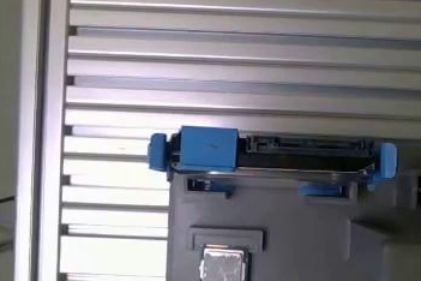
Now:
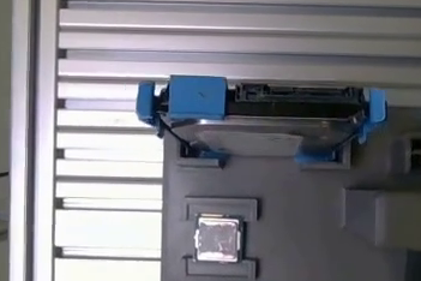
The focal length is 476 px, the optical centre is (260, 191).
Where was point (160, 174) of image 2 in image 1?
[165, 203]
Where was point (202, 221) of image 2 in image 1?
[207, 252]
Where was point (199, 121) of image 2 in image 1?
[210, 172]
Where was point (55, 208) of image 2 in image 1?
[60, 234]
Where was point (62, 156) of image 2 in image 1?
[68, 183]
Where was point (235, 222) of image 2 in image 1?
[240, 254]
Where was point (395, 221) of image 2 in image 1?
[402, 272]
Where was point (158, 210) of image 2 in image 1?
[164, 238]
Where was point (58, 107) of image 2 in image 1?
[65, 134]
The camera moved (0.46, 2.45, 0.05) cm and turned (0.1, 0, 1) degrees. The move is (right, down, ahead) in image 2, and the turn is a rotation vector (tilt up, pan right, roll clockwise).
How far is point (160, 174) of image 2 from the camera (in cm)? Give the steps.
Same point in image 1: (165, 203)
Lens distortion: small
With the camera's turn undone = (165, 203) rotated by (-0.1, 0, -1) degrees = (165, 205)
Disparity in y = 205 - 174 = 31 px
Pixels from centre = 205 - 191 = 14 px
Depth = (focal length * move down - pixels from centre * move ahead) / disparity = (476 * 2.45 - 14 * 0.05) / 31 = (1166.2 - 0.7) / 31 = 1165.5 / 31 = 37.6 cm
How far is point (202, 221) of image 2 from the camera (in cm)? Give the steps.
Same point in image 1: (207, 252)
Lens distortion: small
With the camera's turn undone = (207, 252) rotated by (-0.1, 0, -1) degrees = (208, 254)
Disparity in y = 254 - 221 = 33 px
Pixels from centre = 254 - 191 = 63 px
Depth = (focal length * move down - pixels from centre * move ahead) / disparity = (476 * 2.45 - 63 * 0.05) / 33 = (1166.2 - 3.15) / 33 = 1163.05 / 33 = 35.2 cm
